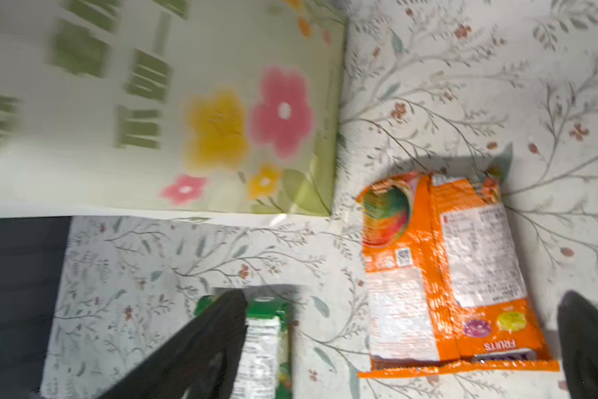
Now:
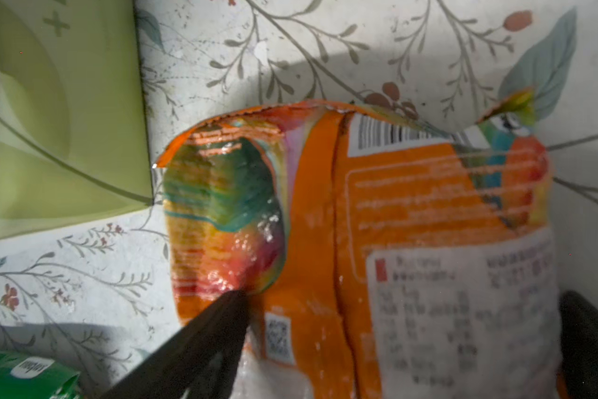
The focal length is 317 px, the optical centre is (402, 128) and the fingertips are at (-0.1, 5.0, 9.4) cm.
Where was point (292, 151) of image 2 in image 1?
[412, 187]
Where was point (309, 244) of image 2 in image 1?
[420, 215]
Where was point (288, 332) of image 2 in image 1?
[409, 252]
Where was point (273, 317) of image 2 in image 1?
[400, 249]
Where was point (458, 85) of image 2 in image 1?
[470, 169]
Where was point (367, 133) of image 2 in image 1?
[438, 178]
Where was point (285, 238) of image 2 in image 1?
[409, 216]
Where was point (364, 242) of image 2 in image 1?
[439, 211]
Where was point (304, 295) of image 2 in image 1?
[418, 234]
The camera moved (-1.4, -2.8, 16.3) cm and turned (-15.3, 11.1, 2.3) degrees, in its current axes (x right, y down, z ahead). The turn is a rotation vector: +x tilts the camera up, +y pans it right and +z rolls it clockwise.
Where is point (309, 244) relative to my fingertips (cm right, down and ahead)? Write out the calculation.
In image 1: (420, 215)
Lens distortion: small, but non-square pixels can throw off triangulation
Depth by eye ≈ 7.9 cm
Right of the camera ≈ -2.3 cm
Down from the camera ≈ 2.7 cm
Offset = (right, down, depth) - fingertips = (-2.3, 2.7, 7.9) - (-0.1, 5.0, 9.4) = (-2.2, -2.3, -1.5) cm
Between the fingers? no
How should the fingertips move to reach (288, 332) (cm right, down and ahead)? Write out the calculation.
In image 1: (409, 252)
Lens distortion: small
With the camera's turn undone = (409, 252) rotated by (15.3, -11.1, -2.3) degrees = (351, 163)
Disparity in y = 163 - 332 = -169 px
Pixels from centre = 163 - 128 = 35 px
Depth = (focal length × move down - pixels from centre × move ahead) / disparity = (317 × (-2.8) - 35 × 16.3) / (-169) = (-887.6 - 570.5) / (-169) = -1458.1 / (-169) = 8.6 cm
Right of the camera ≈ -3.1 cm
Down from the camera ≈ 5.2 cm
Offset = (right, down, depth) - fingertips = (-3.1, 5.2, 8.6) - (-0.1, 5.0, 9.4) = (-3.0, 0.2, -0.8) cm
Between the fingers? maybe
